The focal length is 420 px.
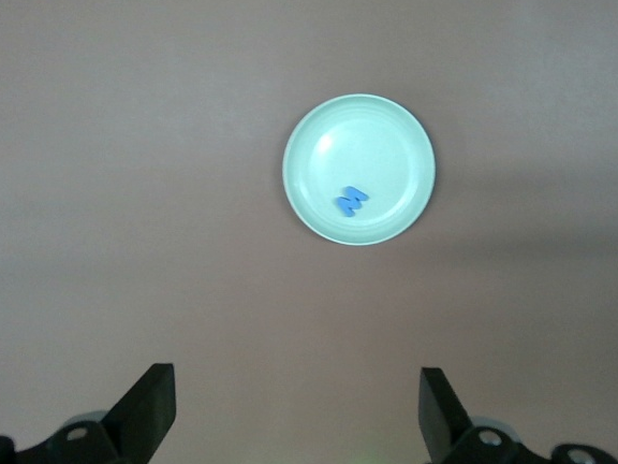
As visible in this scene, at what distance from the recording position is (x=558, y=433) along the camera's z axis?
0.629 metres

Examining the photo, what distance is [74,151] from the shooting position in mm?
613

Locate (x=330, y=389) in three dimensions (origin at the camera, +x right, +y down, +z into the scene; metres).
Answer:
(0.035, 0.248, 0.654)

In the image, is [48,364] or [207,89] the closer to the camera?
[207,89]

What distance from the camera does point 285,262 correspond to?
0.616 m

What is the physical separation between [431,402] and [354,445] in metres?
0.616

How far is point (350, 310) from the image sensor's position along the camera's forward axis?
62.2cm

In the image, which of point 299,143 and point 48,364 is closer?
point 299,143

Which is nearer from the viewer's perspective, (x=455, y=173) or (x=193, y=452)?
(x=455, y=173)

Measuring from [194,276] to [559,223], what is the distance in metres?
0.532

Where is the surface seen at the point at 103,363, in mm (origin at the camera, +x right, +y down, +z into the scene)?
(-335, 214, 687)

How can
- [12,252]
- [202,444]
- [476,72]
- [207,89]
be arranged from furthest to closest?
[202,444] → [12,252] → [207,89] → [476,72]

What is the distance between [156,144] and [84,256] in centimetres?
21.2

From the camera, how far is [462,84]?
53.6cm

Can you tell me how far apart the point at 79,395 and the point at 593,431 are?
0.828 meters

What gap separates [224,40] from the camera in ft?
1.828

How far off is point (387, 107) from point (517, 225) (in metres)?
0.244

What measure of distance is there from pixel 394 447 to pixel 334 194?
421 mm

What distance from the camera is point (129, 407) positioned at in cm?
12.0

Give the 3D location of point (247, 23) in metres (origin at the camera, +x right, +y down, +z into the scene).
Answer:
(-0.081, -0.276, 0.549)

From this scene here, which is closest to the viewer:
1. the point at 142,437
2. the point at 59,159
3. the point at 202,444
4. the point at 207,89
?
the point at 142,437

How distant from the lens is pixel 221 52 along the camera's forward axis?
1.840 feet

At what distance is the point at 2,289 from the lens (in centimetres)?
67.5
